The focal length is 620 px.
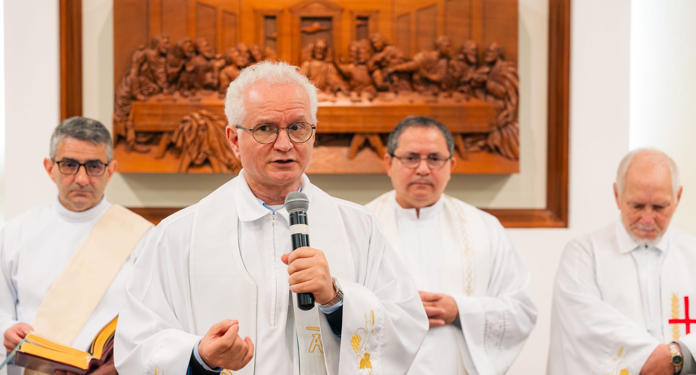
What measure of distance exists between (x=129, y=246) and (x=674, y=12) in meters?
4.52

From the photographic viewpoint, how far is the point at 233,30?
500 centimetres

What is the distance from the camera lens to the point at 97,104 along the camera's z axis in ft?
16.8

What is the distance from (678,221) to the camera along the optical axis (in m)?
5.04

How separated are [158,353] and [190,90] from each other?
10.8 ft

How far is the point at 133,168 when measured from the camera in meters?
4.93

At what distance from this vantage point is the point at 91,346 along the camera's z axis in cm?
323

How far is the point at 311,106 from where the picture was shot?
88.3 inches

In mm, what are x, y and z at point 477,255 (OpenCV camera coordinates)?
(739, 385, 3531)

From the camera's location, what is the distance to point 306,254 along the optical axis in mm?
1840

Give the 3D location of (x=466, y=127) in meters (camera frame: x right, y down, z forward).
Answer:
(0.94, -0.48, 4.95)

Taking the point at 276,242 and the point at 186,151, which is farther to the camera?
the point at 186,151

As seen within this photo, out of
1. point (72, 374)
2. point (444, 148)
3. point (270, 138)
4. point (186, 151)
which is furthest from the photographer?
point (186, 151)

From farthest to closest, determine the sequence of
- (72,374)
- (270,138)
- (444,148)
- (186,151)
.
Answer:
(186,151) > (444,148) > (72,374) > (270,138)

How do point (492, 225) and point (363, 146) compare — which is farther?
point (363, 146)

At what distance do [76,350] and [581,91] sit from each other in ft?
13.7

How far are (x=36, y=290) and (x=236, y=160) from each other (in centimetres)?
193

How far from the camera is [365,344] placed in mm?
2095

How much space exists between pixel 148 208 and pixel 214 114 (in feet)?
3.15

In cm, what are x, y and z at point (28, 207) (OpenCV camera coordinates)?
(-251, 16, 495)

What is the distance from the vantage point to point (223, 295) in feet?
7.15

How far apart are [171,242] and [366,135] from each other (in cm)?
290

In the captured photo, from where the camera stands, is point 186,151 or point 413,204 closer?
point 413,204
